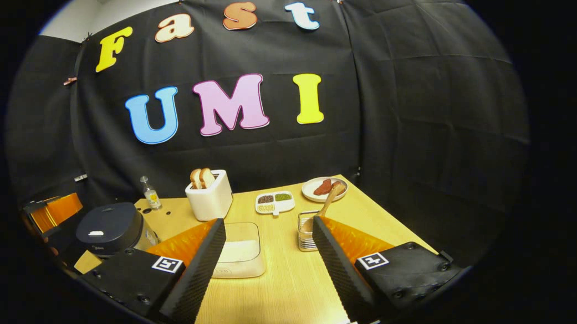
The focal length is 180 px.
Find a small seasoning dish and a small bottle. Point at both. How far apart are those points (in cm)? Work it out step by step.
Small seasoning dish: pixel (274, 202), depth: about 69.6 cm
Small bottle: pixel (151, 193), depth: about 65.4 cm
Difference in the image plane: about 55.5 cm
Depth difference = 69.6 - 65.4 = 4.2 cm
Distance = sqrt(difference in the image plane^2 + depth difference^2) = sqrt(55.5^2 + 4.2^2) = 55.7 cm
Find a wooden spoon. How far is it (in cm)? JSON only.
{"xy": [338, 189], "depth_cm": 43.6}
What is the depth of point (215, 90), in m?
0.817
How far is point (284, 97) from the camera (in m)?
0.922
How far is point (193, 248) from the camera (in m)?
0.087
